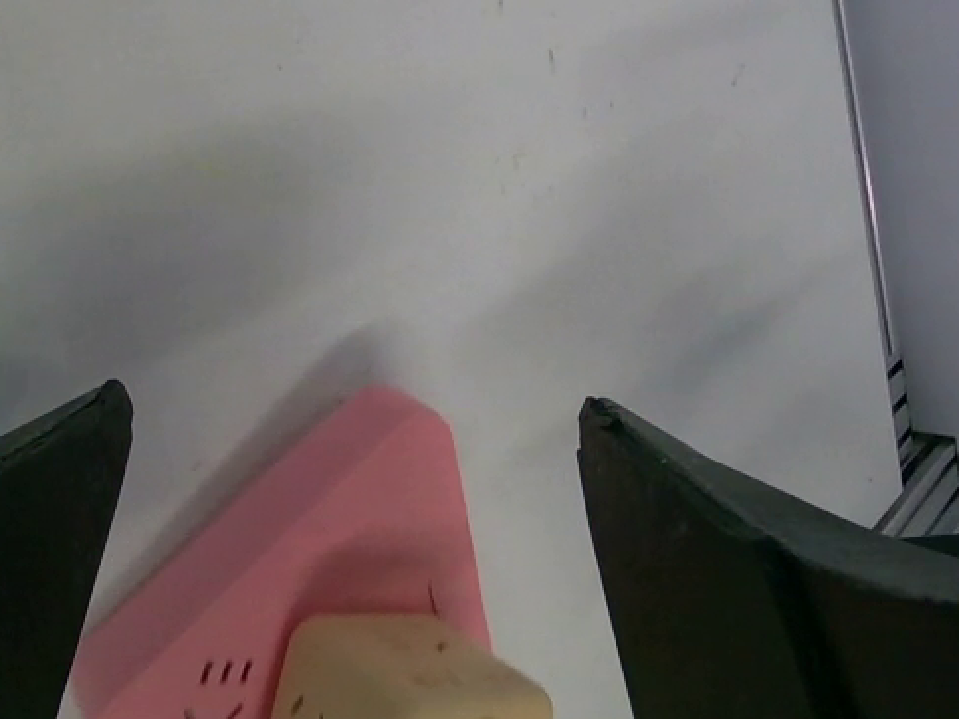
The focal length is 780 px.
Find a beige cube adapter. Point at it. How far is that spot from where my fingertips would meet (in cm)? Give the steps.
Where the fingertips would meet: at (352, 410), depth ≈ 14.9 cm
Beige cube adapter: at (389, 700), depth ≈ 19.0 cm
Ahead = object depth - fingertip depth = 19.0 - 14.9 = 4.1 cm
Right of the fingertips ≈ 0.7 cm
Down from the fingertips ≈ 7.6 cm
Straight-line distance = √(ahead² + right² + down²) = √(4.1² + 0.7² + 7.6²) = 8.7 cm
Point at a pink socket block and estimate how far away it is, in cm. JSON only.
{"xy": [353, 525], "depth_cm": 23.4}
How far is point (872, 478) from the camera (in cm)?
53.3
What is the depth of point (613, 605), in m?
0.125
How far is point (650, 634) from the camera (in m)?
0.107
